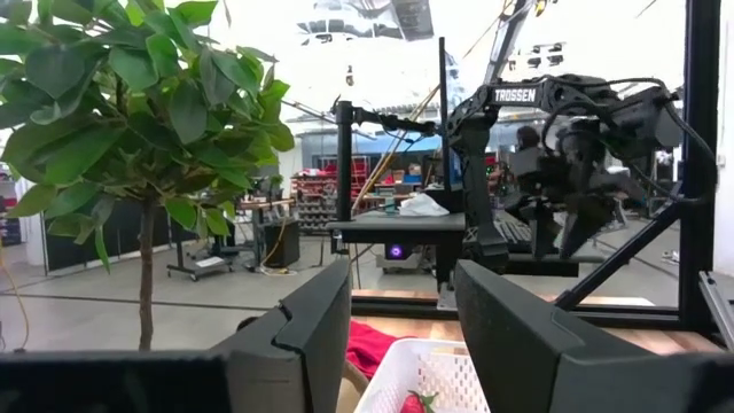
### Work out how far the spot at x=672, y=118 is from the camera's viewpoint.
427 mm.

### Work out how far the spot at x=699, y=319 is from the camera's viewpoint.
604 mm.

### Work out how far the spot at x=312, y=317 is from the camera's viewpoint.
69 mm.

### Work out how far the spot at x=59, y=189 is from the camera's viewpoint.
228 mm.

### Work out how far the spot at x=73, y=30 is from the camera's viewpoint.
217 mm.

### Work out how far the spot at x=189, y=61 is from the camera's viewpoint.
235 mm.

